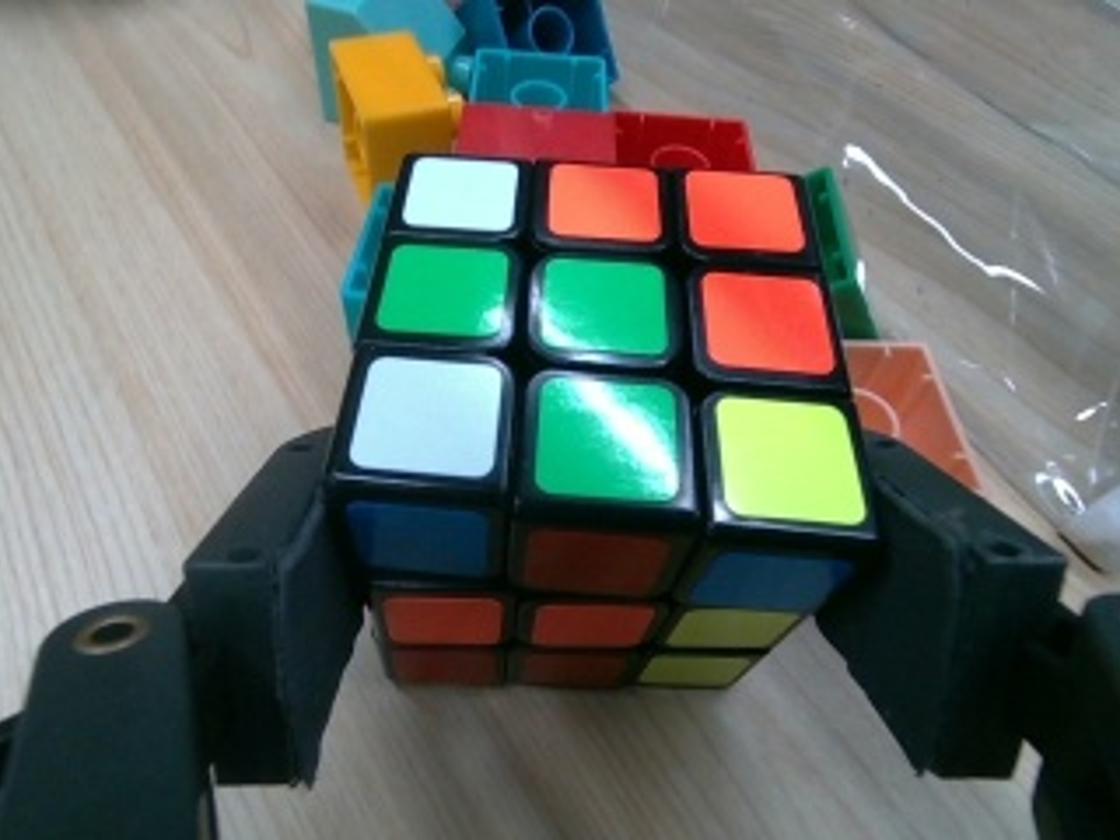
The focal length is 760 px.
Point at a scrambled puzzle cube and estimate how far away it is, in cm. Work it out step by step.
Pixel: (596, 488)
Edges: (339, 416), (857, 431)
Apparent size = sqrt((857 - 339)^2 + (431 - 416)^2) = 518 px
Physical size: about 5.2 cm
Distance from the camera = focal length * physical size / apparent size = 760 * 5.2 / 518 = 7.6 cm
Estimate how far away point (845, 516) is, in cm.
7.2
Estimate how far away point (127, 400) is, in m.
0.147
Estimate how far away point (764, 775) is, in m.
0.115
